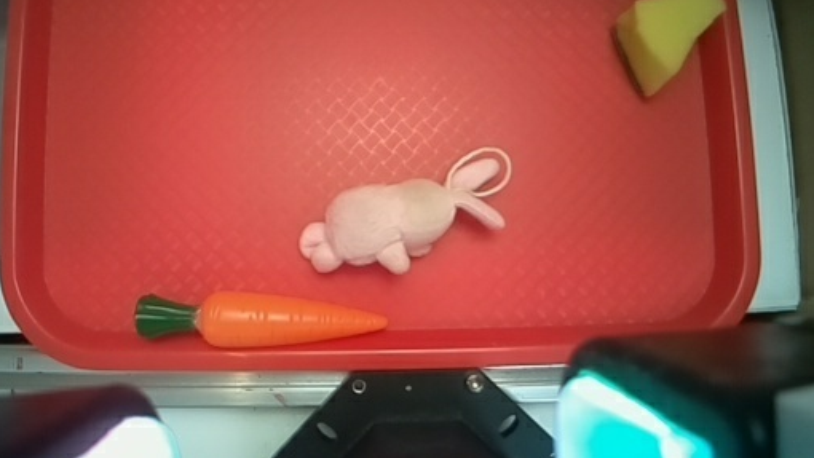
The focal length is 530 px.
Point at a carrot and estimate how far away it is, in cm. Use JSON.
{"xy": [259, 315], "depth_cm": 25.9}
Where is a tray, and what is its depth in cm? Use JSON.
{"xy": [367, 2], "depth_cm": 29.4}
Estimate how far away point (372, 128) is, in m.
0.29
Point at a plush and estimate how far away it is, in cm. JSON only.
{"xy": [391, 219], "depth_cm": 25.1}
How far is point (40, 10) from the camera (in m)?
0.28
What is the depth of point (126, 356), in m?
0.26
